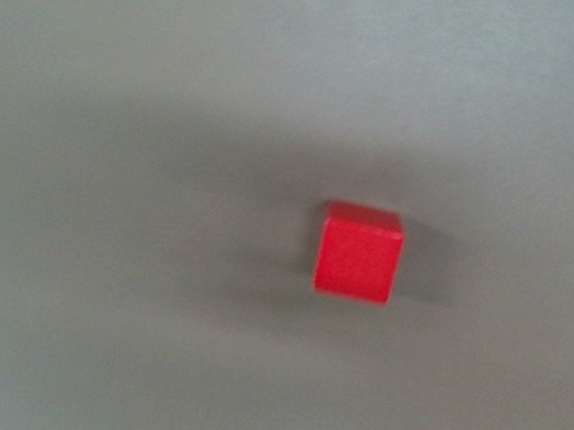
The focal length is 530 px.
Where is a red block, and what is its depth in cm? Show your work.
Location: (362, 237)
Edge pixels: (321, 244), (397, 259)
Size in the image = √((397 - 321)² + (259 - 244)²) = 77 px
True size ≈ 4.7 cm
Distance from the camera = focal length · true size / size in the image = 530 · 4.7 / 77 = 32.4 cm
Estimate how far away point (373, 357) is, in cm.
40.1
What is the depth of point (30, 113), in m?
0.34
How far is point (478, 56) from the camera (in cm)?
32.0
